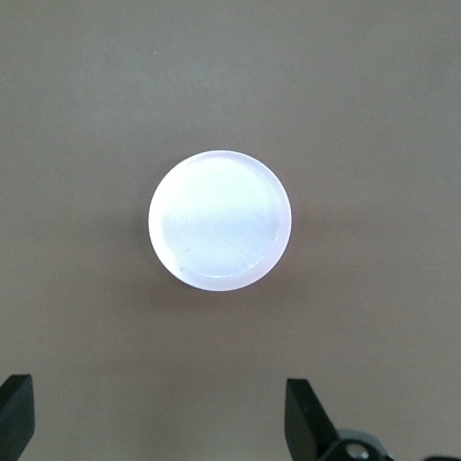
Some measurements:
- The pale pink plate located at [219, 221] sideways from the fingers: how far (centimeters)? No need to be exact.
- From here, 5 cm right.
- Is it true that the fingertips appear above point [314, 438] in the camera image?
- Yes.
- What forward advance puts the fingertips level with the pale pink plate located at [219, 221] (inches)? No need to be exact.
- Around 16 in forward.
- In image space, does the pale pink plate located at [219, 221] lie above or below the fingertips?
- In the image, the pale pink plate located at [219, 221] is above the fingertips.
